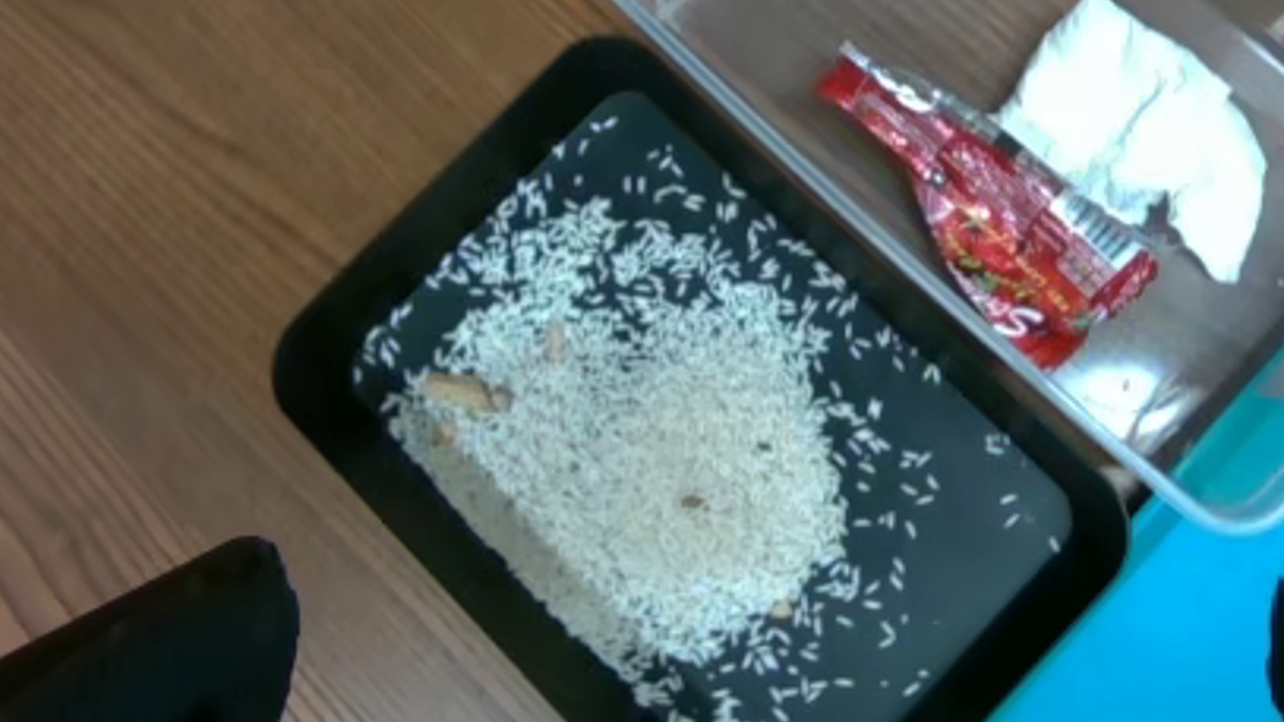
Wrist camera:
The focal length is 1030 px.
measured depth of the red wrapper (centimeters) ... 36.3
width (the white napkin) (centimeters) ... 6.2
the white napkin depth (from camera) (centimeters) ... 37.2
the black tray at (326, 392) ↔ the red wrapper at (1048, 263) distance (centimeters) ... 28.2
